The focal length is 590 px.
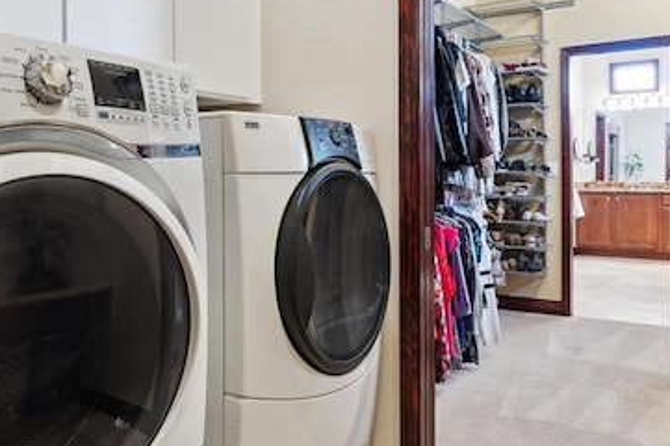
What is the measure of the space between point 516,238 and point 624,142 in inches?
207

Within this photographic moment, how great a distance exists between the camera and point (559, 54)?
4.50 metres

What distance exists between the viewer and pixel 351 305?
155 centimetres

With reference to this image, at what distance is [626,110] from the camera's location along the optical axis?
8612 millimetres

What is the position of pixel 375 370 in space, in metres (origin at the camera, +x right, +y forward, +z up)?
(0.11, 1.69, -0.41)

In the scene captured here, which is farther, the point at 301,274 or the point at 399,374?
the point at 399,374

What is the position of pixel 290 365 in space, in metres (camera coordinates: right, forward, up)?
(-0.11, 1.38, -0.33)

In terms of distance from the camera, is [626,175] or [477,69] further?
[626,175]

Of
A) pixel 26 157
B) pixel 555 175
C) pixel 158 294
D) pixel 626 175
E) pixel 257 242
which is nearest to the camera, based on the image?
pixel 26 157

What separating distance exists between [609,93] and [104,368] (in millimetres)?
8809

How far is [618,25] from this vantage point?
4329mm

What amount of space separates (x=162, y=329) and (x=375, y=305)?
2.51 feet

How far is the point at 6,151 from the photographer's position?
751 millimetres

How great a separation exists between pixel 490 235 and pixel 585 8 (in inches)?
70.9

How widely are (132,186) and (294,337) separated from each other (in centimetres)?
62

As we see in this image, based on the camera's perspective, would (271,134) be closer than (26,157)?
No

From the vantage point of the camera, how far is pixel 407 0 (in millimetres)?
1656

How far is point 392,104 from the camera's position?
171cm

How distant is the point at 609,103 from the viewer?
27.6 feet

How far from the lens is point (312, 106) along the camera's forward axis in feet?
6.06

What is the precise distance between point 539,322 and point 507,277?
47cm

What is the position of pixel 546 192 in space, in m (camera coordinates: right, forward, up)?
(1.55, 4.51, 0.24)

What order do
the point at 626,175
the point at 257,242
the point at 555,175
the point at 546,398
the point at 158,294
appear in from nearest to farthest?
the point at 158,294, the point at 257,242, the point at 546,398, the point at 555,175, the point at 626,175
